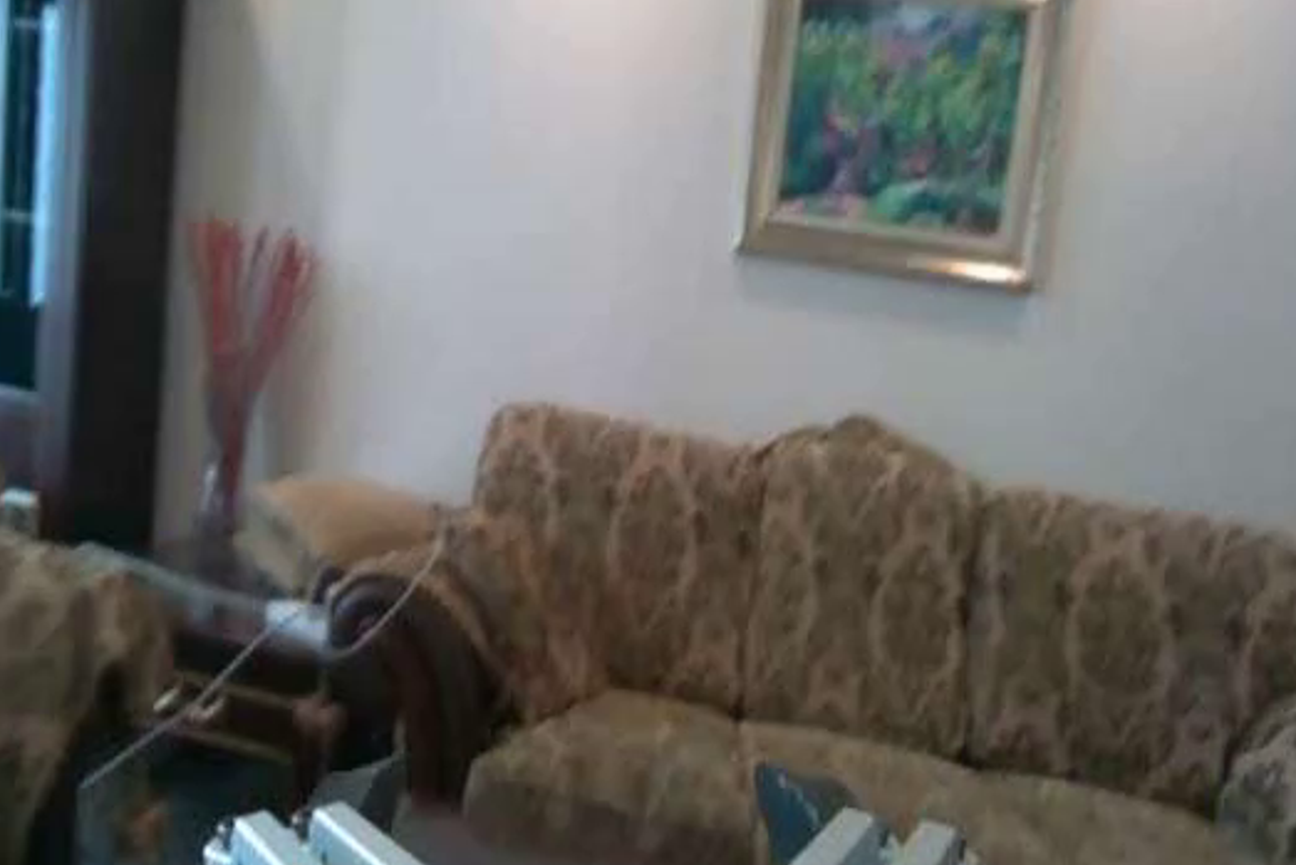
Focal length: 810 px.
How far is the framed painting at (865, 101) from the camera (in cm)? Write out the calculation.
Physical size ≈ 77.4 cm
Endpoints: (762, 88), (1055, 125)
Size in pixels = √((1055 − 762)² + (125 − 88)²) = 295 px
Distance = focal length × physical size ÷ size in pixels = 810 × 77.4 ÷ 295 = 212.5 cm
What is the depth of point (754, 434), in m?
2.322
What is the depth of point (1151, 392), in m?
2.122
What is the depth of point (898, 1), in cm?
219.9
